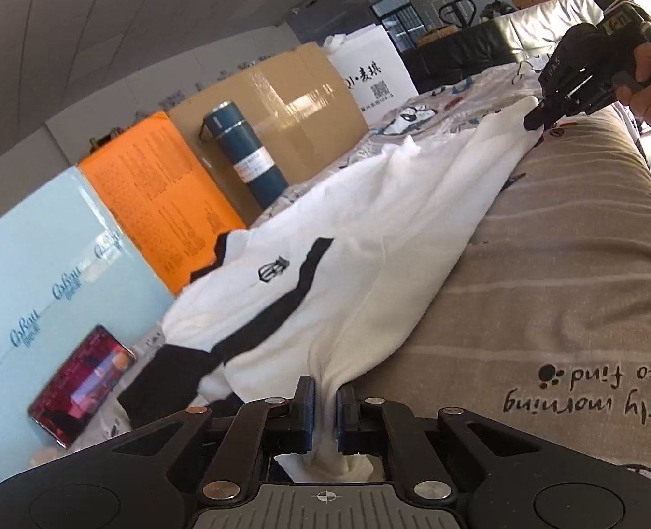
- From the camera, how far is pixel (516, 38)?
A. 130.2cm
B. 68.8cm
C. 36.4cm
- A.
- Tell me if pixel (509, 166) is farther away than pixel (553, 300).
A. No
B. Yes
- B.
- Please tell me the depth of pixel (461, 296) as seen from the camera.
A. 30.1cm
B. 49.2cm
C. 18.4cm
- C.
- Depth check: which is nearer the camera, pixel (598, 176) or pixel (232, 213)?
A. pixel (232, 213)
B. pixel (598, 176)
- B.
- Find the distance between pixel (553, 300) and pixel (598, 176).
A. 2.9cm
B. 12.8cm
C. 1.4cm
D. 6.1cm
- B.
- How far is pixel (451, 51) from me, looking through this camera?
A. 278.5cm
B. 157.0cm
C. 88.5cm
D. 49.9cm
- B.
